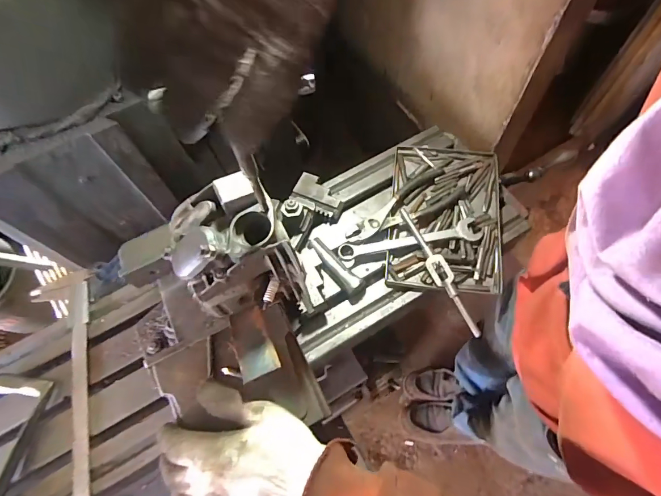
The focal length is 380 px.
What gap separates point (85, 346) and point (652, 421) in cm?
60.5

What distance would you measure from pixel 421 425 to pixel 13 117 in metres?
1.132

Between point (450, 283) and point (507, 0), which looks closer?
point (450, 283)

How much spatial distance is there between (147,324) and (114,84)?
0.344 metres

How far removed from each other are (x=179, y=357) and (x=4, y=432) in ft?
1.021

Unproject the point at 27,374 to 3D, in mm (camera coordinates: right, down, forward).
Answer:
(-411, 172, 519)

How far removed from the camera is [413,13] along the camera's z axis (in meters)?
1.118

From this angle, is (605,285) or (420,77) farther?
(420,77)

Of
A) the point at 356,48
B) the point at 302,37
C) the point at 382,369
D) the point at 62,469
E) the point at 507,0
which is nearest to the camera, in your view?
the point at 302,37

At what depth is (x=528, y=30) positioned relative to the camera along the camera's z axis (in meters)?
0.818

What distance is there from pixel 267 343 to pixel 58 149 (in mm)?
430

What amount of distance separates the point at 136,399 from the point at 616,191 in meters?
0.564

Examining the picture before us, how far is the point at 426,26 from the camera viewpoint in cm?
115.1

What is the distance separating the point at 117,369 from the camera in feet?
1.690

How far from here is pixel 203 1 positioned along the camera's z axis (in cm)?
16.0

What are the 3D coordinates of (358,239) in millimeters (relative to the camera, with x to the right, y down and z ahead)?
(41, -12, 565)

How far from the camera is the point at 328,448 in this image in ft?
1.009

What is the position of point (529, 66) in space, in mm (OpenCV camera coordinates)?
(443, -403, 851)

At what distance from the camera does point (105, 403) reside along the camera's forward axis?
0.502m

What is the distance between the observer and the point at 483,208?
59.0 centimetres

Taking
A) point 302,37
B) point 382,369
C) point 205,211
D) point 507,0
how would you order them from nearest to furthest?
point 302,37, point 205,211, point 507,0, point 382,369

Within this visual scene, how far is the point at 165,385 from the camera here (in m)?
0.380

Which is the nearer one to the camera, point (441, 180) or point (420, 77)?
point (441, 180)
